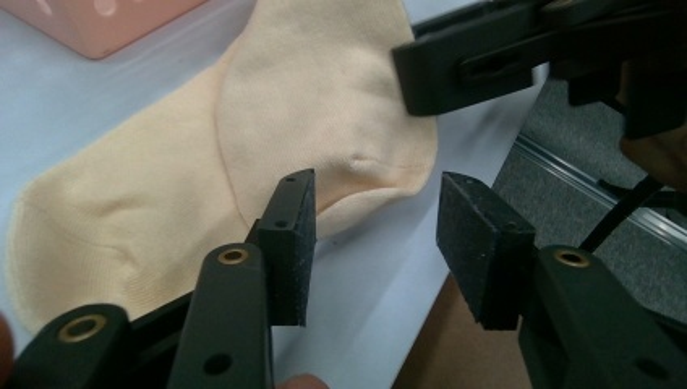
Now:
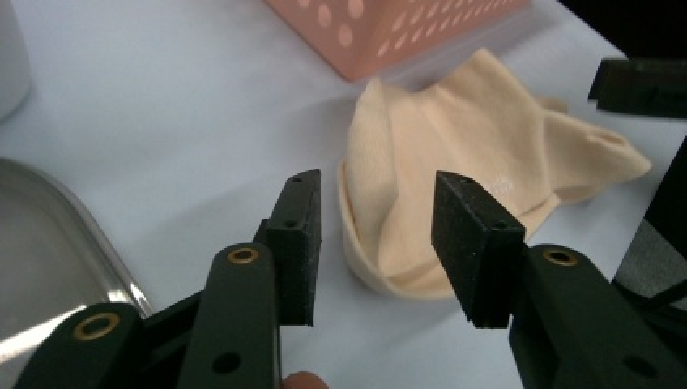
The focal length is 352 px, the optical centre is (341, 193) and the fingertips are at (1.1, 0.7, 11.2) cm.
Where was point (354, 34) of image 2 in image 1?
[48, 2]
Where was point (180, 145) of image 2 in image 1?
out of view
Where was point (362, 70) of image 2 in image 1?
[96, 40]
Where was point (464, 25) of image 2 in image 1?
out of view
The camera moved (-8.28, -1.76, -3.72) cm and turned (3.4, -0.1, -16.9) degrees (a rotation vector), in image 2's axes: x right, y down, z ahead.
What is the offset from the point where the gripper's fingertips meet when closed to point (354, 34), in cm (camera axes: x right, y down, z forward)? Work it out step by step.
Same point in image 1: (48, 2)
Lens distortion: small
With the camera's turn undone = (48, 2) rotated by (-3.4, 0.1, 16.9) degrees = (122, -45)
Shift in x = 122 - 354 = -232 px
Pixels from centre = 122 - 341 = -219 px
Depth = (focal length × move right - pixels from centre × move ahead) / shift = (352 × (-8.28) - (-219) × (-3.72)) / (-232) = (-2914.56 - 814.68) / (-232) = -3729.24 / (-232) = 16.1 cm
Right of the camera = (x - centre x) × depth / focal length = (354 - 341) × 16.1 / 352 = 0.6 cm
Down from the camera = (y - centre y) × depth / focal length = (34 - 193) × 16.1 / 352 = -7.3 cm
From the fingertips = (right, down, depth) - fingertips = (0.6, -7.3, 16.1) - (1.1, 0.7, 11.2) = (-0.5, -8.0, 4.9) cm
Between the fingers? no
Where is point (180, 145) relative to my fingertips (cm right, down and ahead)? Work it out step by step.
Same point in image 1: out of view, so can't triangulate
Estimated depth ≈ 13.4 cm
Right of the camera = (x - centre x) × depth / focal length = (180 - 341) × 13.4 / 352 = -6.1 cm
Down from the camera = (y - centre y) × depth / focal length = (145 - 193) × 13.4 / 352 = -1.8 cm
From the fingertips = (right, down, depth) - fingertips = (-6.1, -1.8, 13.4) - (1.1, 0.7, 11.2) = (-7.2, -2.5, 2.2) cm
Between the fingers? no
